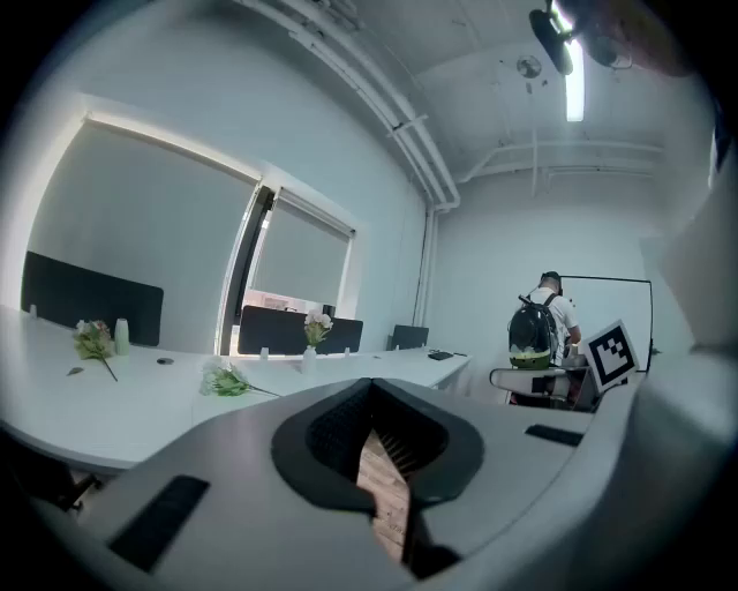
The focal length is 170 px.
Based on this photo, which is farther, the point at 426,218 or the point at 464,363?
the point at 426,218

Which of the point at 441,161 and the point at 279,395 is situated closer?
the point at 279,395

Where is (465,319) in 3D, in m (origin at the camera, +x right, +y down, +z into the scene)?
(1.189, 0.287, 1.972)

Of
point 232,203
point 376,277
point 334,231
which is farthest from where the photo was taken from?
point 376,277

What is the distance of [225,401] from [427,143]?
2.226 m

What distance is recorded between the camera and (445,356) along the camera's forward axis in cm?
154.7

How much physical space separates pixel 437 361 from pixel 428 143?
202.5 centimetres

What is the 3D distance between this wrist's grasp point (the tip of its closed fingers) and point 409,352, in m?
1.625

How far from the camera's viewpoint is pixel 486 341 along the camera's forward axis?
70.37 inches

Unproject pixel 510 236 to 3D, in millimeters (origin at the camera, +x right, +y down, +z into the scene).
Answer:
(1783, -753, 1775)

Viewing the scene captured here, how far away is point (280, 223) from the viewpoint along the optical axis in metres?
1.004

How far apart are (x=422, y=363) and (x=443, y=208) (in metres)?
2.022

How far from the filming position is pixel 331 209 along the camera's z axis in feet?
3.835

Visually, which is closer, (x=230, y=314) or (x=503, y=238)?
(x=230, y=314)

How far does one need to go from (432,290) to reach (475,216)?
1.209 metres

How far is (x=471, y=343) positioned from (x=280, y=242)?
2188 mm

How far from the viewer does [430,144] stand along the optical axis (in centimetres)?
132.0

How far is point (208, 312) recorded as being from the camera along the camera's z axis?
0.694 m

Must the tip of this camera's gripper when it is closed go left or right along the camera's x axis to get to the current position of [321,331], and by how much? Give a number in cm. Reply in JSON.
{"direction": "left", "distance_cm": 22.0}

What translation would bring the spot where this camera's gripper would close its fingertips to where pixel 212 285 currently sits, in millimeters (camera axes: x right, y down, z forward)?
(-795, -105, 599)

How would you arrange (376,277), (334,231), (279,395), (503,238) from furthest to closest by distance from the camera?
1. (503,238)
2. (376,277)
3. (334,231)
4. (279,395)

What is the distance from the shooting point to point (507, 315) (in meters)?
1.693

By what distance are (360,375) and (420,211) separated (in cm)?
206.8

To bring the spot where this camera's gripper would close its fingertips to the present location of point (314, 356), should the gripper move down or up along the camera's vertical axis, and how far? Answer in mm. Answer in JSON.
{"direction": "down", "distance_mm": 212}

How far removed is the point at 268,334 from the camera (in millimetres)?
766

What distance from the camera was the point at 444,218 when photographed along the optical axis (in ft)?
7.627

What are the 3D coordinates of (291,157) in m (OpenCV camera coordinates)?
(-0.451, -0.809, 0.811)
